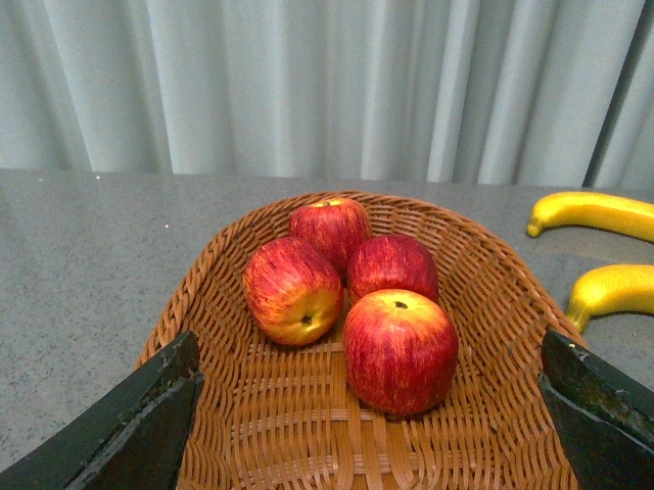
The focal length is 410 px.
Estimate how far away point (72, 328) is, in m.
0.326
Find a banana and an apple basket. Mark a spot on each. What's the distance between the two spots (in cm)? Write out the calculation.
Banana: pixel (620, 286), depth ≈ 34.0 cm
Apple basket: pixel (282, 423), depth ≈ 24.0 cm
Difference across the image ≈ 28.3 cm
Depth difference = 34.0 − 24.0 = 10.0 cm
Distance = √(difference across the image² + depth difference²) = √(28.3² + 10.0²) = 30.0 cm
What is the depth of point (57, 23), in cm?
53.7
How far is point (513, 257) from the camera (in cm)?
30.2
